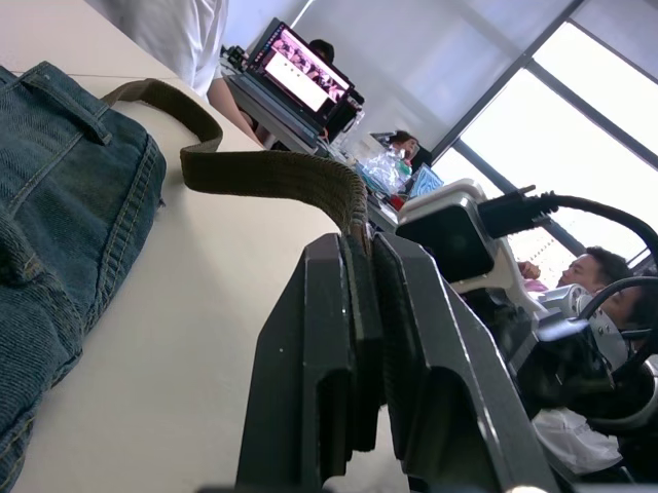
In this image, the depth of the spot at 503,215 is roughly 8 in.
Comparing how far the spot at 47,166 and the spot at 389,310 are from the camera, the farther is the spot at 47,166.
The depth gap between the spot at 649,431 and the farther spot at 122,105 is 5 in.
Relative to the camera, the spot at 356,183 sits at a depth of 5 in.
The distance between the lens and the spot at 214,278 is 10 in.
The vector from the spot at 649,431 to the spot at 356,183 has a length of 10 in.
